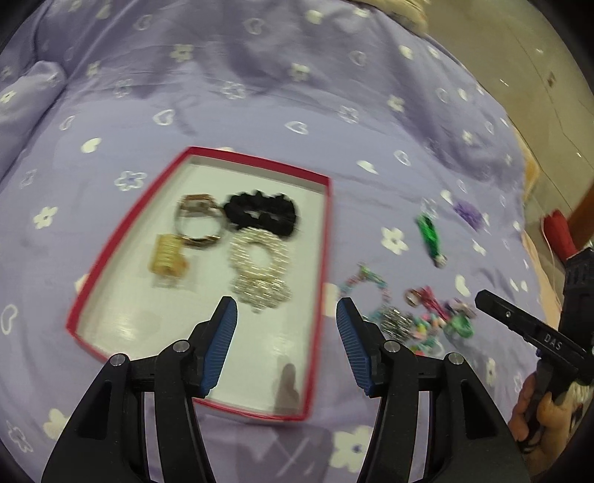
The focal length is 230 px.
From the gripper camera's point of view, where exactly is the black scrunchie? Please answer with x, y, z in centimeters using the axes x right, y down, z forward. -> (-1.5, -3.5, 25.8)
